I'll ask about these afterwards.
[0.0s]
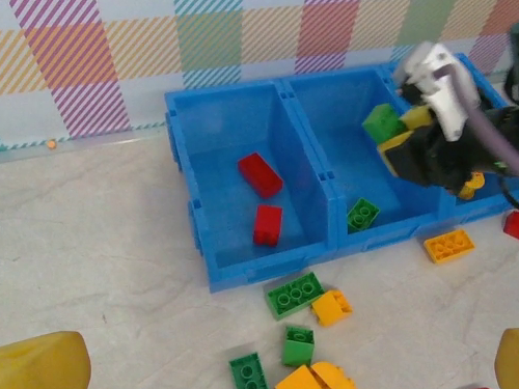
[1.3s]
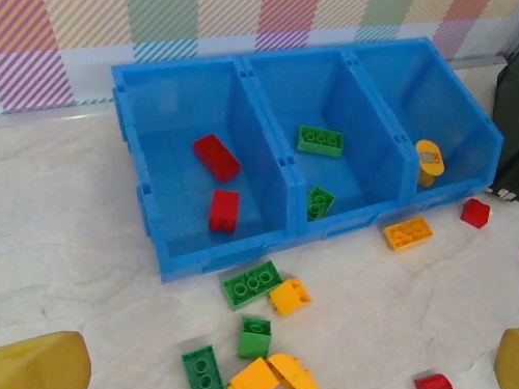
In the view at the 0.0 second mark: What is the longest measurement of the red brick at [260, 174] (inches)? The physical length of the red brick at [260, 174] comes to roughly 2.8 in.
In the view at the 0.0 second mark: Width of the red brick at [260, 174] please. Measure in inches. The width of the red brick at [260, 174] is 1.5 in.
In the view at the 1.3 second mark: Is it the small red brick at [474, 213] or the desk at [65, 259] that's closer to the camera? Of the small red brick at [474, 213] and the desk at [65, 259], nearest the camera position is the desk.
